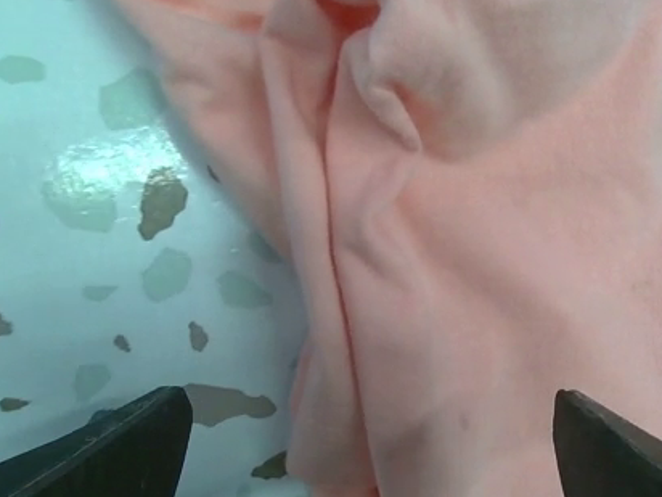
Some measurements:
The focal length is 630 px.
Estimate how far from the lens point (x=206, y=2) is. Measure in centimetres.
It's about 16.8 cm away.
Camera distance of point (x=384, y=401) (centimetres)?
About 16.4 cm from the camera.
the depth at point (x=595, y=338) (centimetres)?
18.6 cm from the camera.
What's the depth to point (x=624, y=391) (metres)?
0.187 m from the camera.
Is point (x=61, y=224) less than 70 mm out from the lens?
no
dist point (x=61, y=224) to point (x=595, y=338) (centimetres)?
They're about 15.6 cm apart.
